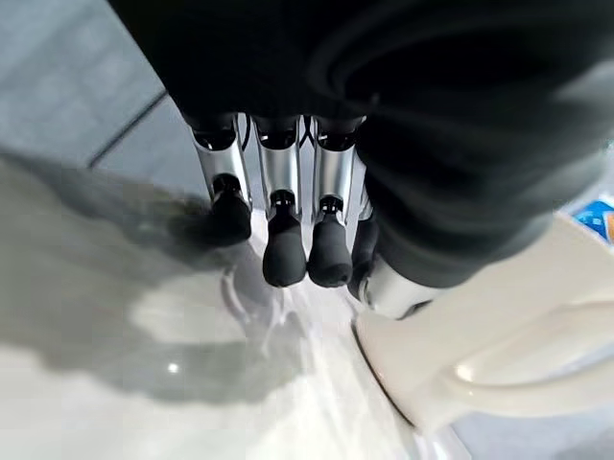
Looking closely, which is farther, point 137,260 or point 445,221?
point 137,260

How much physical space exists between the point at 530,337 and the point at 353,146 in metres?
0.145

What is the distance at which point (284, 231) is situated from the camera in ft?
0.447

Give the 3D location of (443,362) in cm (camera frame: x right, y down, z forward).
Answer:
(8.2, 7.3, 19.0)

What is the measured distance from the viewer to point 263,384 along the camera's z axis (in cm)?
10.4

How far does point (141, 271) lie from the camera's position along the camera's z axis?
9.2 cm

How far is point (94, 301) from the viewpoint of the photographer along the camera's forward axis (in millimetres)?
74

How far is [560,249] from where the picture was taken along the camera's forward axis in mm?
153

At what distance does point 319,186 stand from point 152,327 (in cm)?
8.7

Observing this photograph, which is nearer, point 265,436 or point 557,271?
point 265,436

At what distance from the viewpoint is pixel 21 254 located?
68 millimetres

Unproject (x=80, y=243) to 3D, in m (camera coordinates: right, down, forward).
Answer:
(-0.063, -0.001, 0.081)

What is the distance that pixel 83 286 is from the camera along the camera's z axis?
7.5cm

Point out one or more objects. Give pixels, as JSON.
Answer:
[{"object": "cup", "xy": [500, 325]}]

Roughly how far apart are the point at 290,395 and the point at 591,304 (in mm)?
156

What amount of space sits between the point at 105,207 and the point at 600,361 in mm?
228

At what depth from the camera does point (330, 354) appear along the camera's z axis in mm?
163
